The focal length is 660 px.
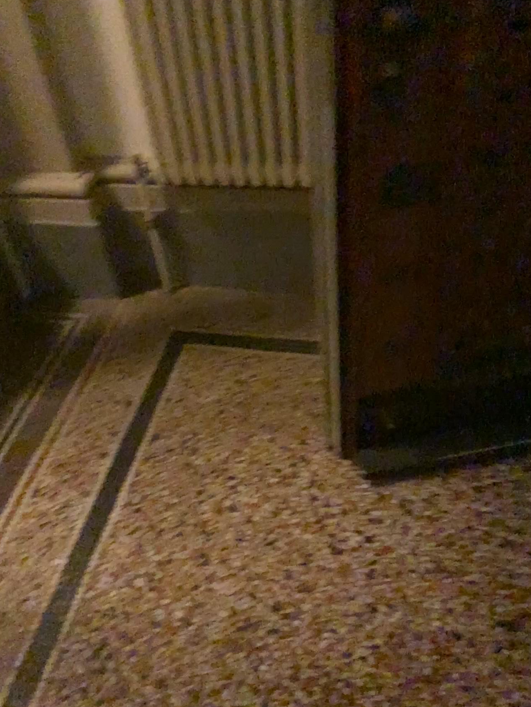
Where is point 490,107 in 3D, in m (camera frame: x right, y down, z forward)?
(0.35, -0.39, 1.05)

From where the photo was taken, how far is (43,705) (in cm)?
130

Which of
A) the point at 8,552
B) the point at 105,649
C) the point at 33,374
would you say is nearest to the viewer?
the point at 105,649

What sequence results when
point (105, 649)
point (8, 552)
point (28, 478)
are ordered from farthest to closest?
1. point (28, 478)
2. point (8, 552)
3. point (105, 649)

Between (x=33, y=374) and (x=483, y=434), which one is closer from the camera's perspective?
(x=483, y=434)

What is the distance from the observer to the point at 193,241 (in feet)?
6.80

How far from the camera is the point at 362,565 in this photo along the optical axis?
4.79ft

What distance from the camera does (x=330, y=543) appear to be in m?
1.50

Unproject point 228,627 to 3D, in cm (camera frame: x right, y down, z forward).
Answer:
(-8, 57, 138)

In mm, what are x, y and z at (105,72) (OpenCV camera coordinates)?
(-432, -762, 1786)

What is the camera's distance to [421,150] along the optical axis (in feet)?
3.46

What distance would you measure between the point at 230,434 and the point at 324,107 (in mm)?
969

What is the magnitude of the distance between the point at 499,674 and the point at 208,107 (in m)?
1.44

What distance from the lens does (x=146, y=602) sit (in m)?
1.43

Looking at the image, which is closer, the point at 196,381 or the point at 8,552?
the point at 8,552

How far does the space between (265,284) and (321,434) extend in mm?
610

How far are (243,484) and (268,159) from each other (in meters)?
0.86

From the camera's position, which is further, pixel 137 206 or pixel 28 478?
pixel 137 206

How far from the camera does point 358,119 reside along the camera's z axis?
40.1 inches

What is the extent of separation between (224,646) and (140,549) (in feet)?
1.00

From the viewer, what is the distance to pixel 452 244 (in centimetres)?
120

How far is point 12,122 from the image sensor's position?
1.85 meters

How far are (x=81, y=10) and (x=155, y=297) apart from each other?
870 millimetres
